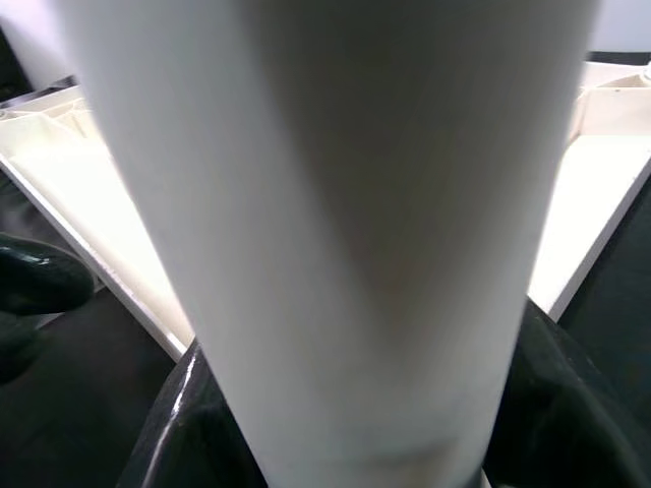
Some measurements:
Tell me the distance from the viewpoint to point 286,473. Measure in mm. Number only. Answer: 60
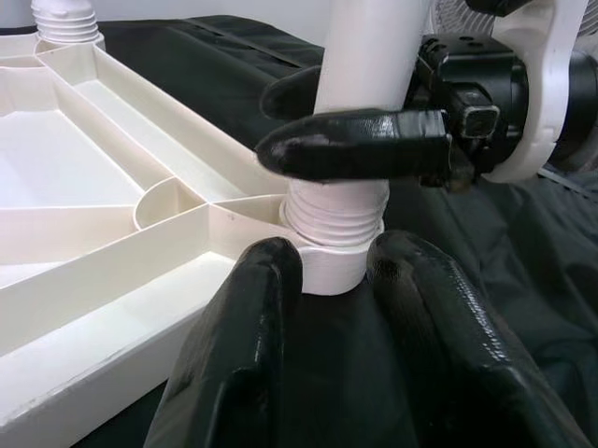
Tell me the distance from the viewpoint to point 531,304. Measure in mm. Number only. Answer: 238
